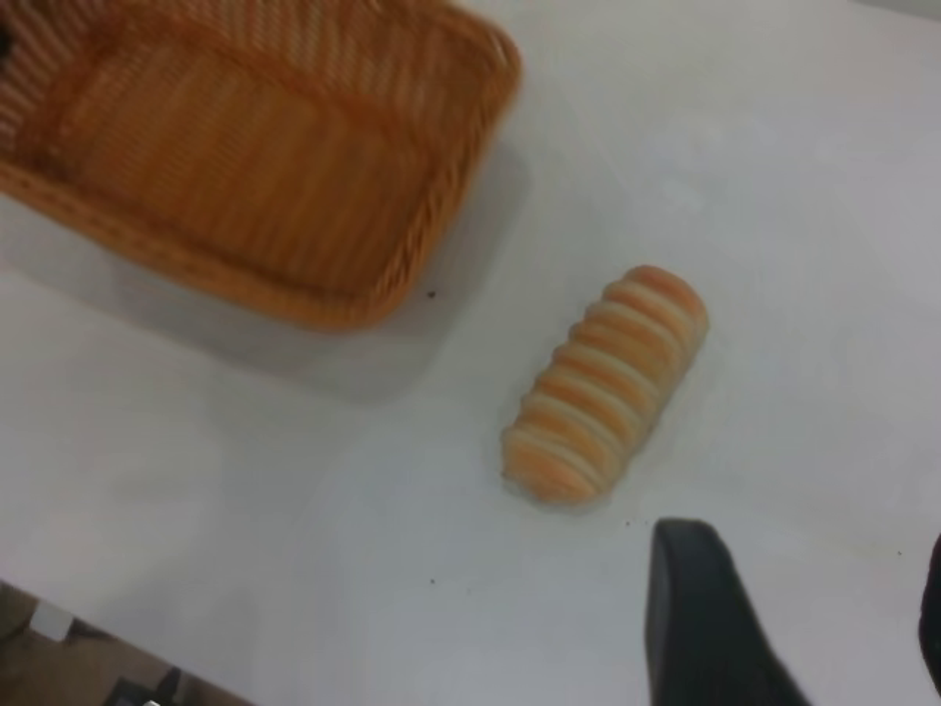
Q1. Where in the image do you see the basket, and how far from the camera (in inches)? Not visible? Then just say 'can't see it'.
A1. (440, 222), 18 inches

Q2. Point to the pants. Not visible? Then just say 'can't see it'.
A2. can't see it

Q3. 4 inches: is the bread wider than that? Not visible? Then just say 'can't see it'.
A3. no

